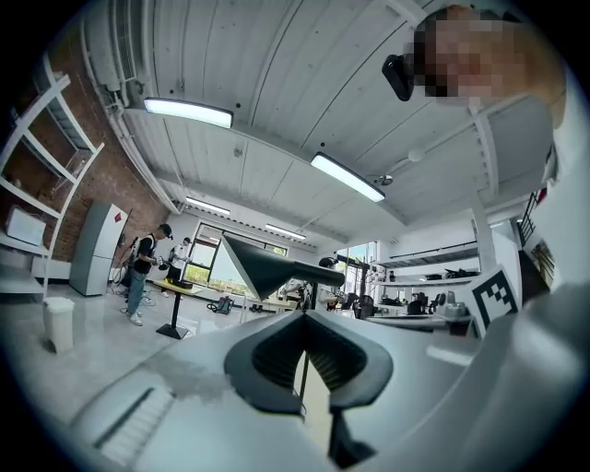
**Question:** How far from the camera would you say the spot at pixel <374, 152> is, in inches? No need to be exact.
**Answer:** 55 in.

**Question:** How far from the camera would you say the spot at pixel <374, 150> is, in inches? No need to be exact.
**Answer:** 54 in.

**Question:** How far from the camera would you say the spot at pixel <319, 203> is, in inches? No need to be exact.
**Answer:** 105 in.

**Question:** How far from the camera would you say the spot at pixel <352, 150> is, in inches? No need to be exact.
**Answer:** 57 in.

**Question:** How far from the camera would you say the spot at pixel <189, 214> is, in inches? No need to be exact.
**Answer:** 150 in.

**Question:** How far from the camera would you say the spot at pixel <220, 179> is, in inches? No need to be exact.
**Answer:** 95 in.

